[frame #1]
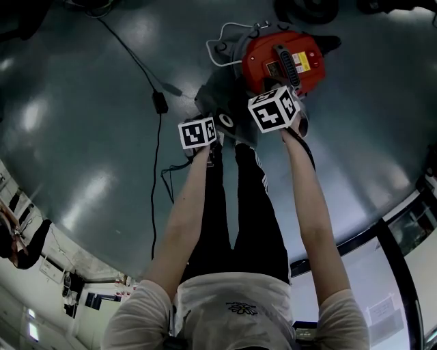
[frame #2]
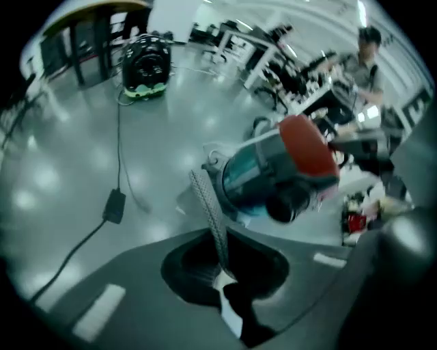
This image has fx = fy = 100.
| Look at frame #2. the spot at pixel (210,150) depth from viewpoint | 22.2 in |
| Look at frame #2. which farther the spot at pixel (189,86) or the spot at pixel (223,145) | the spot at pixel (189,86) |
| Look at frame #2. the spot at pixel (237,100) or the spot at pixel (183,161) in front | the spot at pixel (183,161) |
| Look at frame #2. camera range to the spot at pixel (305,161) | 6.0 in |
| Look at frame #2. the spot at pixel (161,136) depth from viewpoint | 18.9 in |
